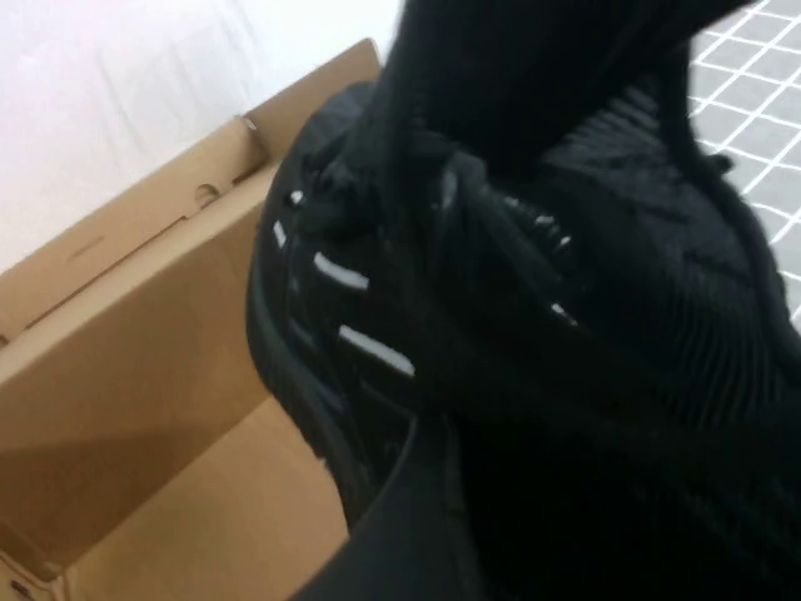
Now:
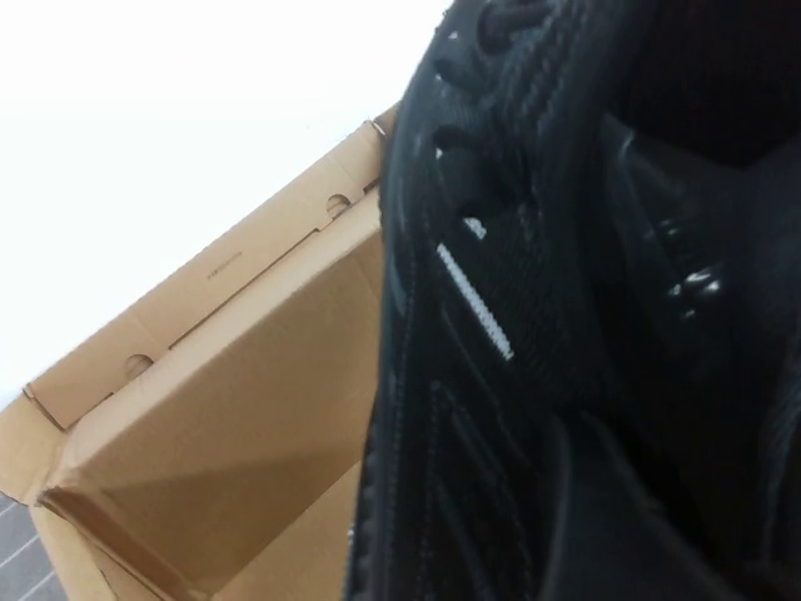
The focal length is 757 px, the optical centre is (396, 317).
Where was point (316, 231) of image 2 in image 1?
[183, 218]
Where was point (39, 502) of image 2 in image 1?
out of view
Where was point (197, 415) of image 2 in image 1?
[56, 387]
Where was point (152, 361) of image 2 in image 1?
[7, 340]
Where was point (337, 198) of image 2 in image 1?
[205, 188]
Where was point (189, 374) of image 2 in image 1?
[50, 348]
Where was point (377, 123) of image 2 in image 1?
[248, 118]
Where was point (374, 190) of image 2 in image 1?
[243, 182]
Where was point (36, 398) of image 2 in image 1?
out of view
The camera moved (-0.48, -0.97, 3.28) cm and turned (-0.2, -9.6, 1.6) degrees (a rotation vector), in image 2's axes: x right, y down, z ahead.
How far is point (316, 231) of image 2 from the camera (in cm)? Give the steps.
Match in image 1: (183, 218)
Lens distortion: small
Without the rotation = (183, 218) rotated by (0.2, 9.6, -1.6) degrees = (312, 223)
Shift in y = 223 - 231 = -8 px, too small to triangulate
Depth by eye ≈ 56.7 cm
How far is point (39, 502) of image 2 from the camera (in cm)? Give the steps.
Match in image 1: out of view, so can't triangulate
Depth by eye ≈ 32.8 cm
